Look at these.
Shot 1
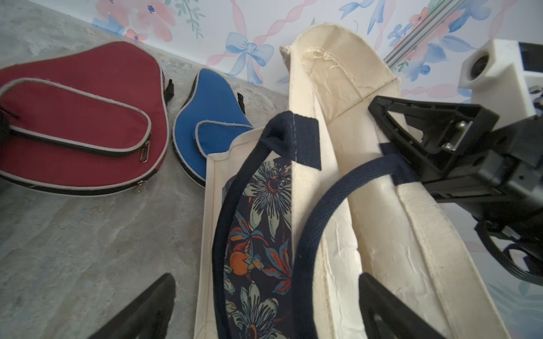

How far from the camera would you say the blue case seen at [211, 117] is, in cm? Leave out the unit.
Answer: 37.0
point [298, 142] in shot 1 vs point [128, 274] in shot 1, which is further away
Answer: point [128, 274] in shot 1
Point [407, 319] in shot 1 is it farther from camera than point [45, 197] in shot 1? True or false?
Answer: false
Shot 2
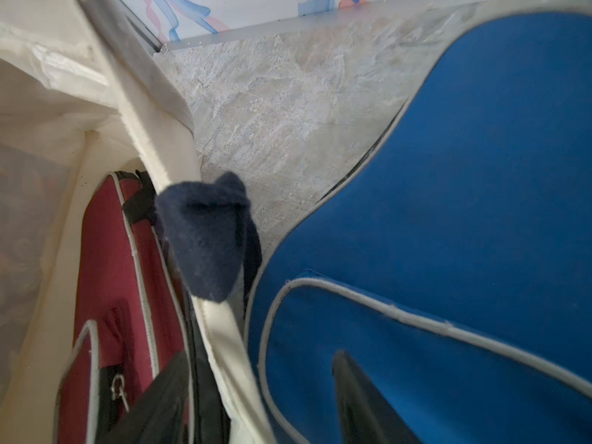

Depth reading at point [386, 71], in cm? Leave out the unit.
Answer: 20.4
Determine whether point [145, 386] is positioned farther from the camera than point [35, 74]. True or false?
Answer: true
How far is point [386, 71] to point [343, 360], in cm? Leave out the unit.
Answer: 19.9
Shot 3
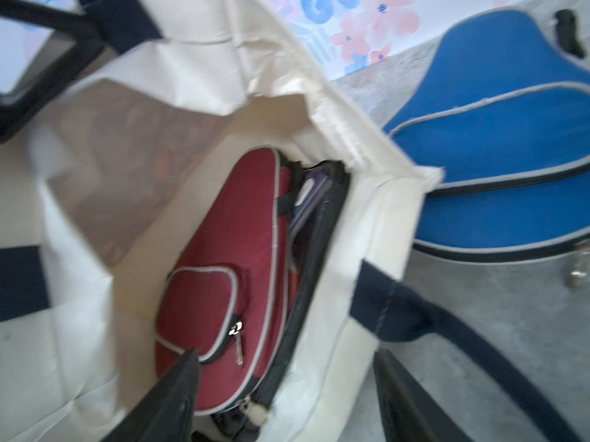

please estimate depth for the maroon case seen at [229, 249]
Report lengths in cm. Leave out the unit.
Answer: 28.4
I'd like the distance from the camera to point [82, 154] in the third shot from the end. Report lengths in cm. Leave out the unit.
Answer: 22.5
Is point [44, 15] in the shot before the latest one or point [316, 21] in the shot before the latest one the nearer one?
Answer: point [44, 15] in the shot before the latest one
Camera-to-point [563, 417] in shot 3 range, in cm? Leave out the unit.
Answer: 13.6
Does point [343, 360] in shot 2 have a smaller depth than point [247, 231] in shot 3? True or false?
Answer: true
